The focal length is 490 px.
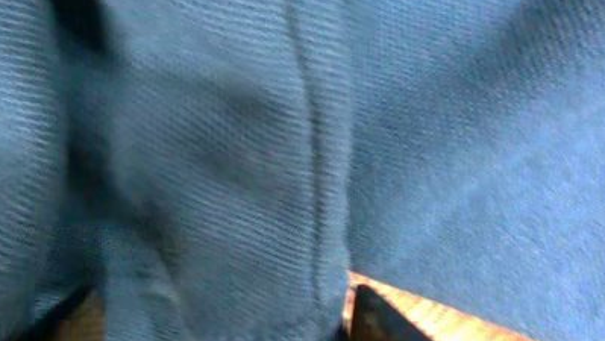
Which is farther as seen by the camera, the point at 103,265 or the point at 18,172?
the point at 103,265

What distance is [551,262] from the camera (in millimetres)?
113

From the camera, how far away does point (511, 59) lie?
3.86 inches

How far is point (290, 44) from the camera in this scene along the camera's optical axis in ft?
0.24

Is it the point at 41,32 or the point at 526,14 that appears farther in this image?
the point at 526,14

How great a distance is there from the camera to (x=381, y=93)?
96 millimetres

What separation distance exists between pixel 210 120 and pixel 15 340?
4.4 cm

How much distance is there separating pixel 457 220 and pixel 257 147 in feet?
0.16

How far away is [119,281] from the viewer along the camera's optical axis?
98 millimetres

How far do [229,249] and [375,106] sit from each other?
0.126ft

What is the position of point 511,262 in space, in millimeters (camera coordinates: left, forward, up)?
(-43, 112, -19)

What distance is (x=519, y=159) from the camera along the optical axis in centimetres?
10.5

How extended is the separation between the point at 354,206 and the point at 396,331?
0.03 m

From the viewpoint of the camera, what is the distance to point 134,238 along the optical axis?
0.310ft

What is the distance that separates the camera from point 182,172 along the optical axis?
0.09m

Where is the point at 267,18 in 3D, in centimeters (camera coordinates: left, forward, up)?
(0.5, 7.1, 2.2)

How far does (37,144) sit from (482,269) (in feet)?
0.30

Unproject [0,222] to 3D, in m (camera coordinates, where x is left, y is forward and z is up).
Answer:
(0.047, 0.072, -0.008)

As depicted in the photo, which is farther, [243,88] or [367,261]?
[367,261]

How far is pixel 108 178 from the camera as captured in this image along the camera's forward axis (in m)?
0.09

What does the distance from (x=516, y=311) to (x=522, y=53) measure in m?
0.06
